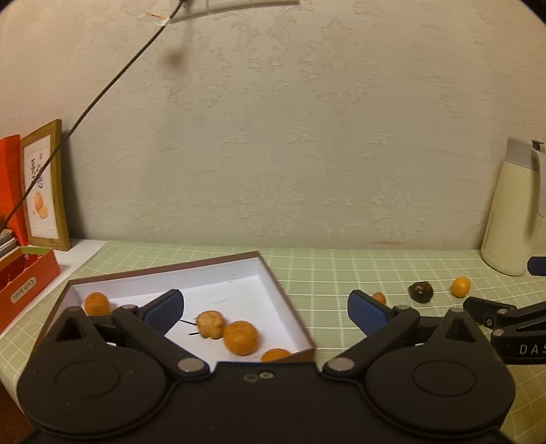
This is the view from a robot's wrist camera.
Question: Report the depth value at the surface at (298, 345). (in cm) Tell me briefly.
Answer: It's roughly 26.4 cm from the lens.

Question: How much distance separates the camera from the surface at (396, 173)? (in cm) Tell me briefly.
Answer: It's 43.8 cm away.

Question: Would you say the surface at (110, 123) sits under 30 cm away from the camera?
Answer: no

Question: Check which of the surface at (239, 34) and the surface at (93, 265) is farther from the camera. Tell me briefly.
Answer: The surface at (93, 265) sits farther back.

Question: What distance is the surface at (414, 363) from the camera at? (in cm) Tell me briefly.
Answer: 5.5 cm, roughly.

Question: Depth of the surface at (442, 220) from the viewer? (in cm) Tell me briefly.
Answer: 45.5 cm.

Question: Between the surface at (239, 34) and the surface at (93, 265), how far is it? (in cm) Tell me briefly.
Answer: Estimated: 54.5 cm.

